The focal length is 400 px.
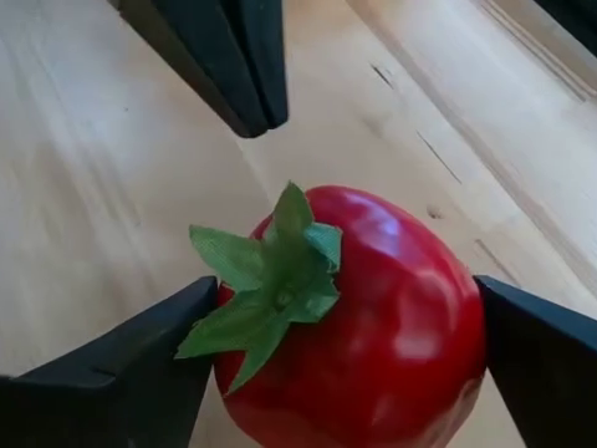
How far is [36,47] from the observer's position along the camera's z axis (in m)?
0.182

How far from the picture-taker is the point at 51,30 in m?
0.187

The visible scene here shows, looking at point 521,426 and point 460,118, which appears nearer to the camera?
point 521,426

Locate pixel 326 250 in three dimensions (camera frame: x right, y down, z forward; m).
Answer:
(0.005, 0.005, 0.076)

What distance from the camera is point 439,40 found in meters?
0.196

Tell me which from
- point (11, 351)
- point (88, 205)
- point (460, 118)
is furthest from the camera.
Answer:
point (460, 118)

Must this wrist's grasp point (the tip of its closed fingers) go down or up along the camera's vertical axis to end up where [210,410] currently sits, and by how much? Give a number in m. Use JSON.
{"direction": "down", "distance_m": 0.039}

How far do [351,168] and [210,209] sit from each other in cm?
5.8

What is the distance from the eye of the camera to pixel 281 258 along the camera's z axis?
8.0 centimetres

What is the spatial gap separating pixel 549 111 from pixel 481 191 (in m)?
0.059

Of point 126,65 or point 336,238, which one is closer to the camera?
point 336,238

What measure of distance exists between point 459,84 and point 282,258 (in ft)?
0.490

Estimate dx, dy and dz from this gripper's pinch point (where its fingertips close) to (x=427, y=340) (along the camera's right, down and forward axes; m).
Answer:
(0.009, 0.003, -0.035)

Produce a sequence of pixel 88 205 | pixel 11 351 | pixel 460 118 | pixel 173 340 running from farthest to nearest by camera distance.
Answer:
pixel 460 118 > pixel 88 205 > pixel 11 351 > pixel 173 340

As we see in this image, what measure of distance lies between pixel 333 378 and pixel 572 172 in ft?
0.507

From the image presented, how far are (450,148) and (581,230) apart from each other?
0.200ft

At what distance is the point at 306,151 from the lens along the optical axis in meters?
0.166

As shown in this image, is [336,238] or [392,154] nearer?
[336,238]

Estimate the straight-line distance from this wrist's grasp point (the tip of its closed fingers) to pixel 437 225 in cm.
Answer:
6.3

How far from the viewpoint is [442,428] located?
0.079 metres

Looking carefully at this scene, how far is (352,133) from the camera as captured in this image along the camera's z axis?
0.560 ft

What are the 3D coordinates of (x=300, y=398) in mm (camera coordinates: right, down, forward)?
(0, 33, 75)

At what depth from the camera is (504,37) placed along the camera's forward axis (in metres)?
0.199

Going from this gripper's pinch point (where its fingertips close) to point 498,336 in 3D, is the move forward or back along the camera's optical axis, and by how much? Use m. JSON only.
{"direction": "back", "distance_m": 0.018}

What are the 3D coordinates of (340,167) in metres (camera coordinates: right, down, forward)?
(0.017, -0.023, 0.164)

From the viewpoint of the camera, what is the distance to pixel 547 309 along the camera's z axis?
0.082 meters

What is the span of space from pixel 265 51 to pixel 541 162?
14.4 cm
